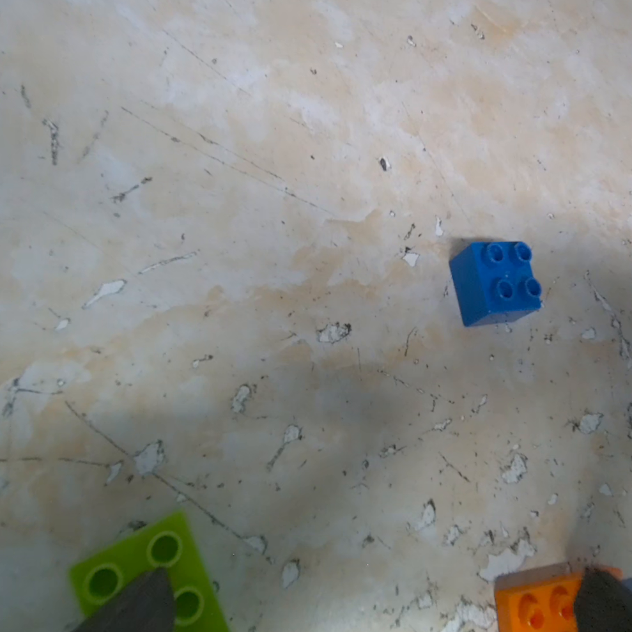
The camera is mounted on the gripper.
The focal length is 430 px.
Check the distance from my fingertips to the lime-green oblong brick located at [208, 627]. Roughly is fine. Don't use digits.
Six centimetres
